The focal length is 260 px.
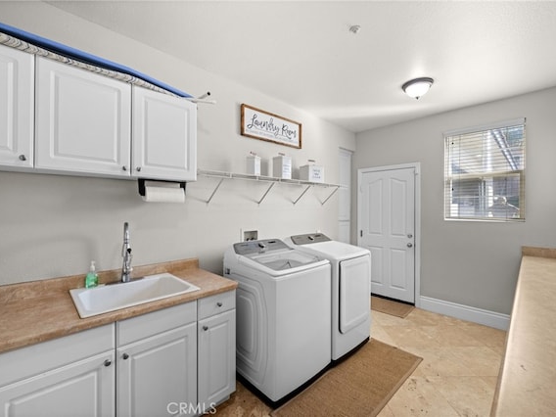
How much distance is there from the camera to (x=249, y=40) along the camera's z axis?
185cm

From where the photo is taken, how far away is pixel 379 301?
12.0ft

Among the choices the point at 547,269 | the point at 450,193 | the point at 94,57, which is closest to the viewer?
the point at 94,57

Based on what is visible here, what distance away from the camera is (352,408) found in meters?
1.74

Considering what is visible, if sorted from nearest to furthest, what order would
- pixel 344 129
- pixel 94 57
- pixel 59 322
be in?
pixel 59 322 < pixel 94 57 < pixel 344 129

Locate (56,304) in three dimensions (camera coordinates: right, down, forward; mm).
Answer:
(-1177, 512, 1342)

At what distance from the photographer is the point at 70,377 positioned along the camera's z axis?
1.13 metres

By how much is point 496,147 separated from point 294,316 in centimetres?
298

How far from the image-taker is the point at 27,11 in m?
1.47

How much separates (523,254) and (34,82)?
4.20 metres

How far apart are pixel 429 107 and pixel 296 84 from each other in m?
1.71

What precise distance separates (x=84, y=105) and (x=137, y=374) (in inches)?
58.1

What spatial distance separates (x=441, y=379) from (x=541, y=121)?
2.69 m

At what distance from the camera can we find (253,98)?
2611mm

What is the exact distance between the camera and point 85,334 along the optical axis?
116cm

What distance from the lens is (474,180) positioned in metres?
3.07

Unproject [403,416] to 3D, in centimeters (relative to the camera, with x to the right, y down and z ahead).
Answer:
(82, 136, 168)

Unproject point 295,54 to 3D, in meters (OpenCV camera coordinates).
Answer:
(0.13, -1.21, 2.02)

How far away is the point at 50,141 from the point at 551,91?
416 centimetres

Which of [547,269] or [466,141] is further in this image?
[466,141]

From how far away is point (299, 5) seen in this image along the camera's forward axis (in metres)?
1.53

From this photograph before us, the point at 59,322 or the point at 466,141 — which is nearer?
the point at 59,322

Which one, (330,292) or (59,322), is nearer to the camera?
(59,322)
